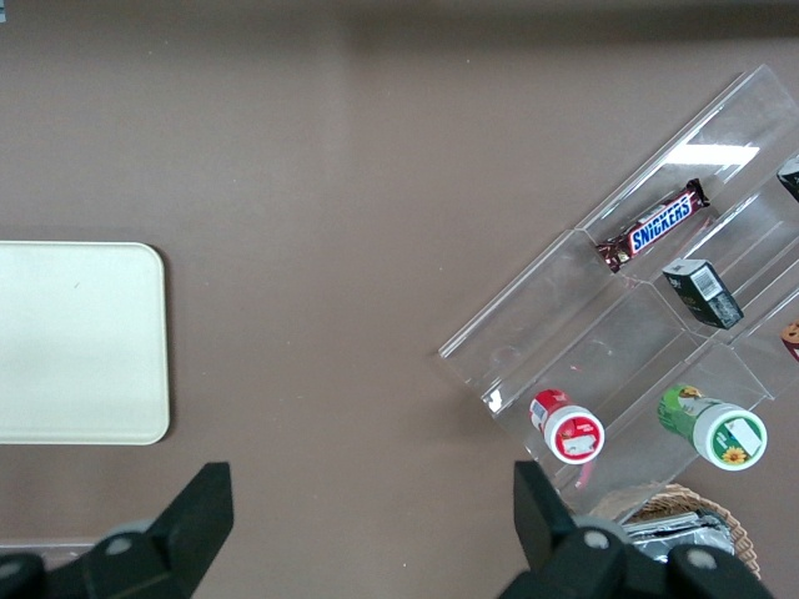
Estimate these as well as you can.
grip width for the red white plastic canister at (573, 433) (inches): 2
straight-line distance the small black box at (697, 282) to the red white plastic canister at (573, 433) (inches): 7
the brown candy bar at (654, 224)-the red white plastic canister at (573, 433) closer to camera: red white plastic canister
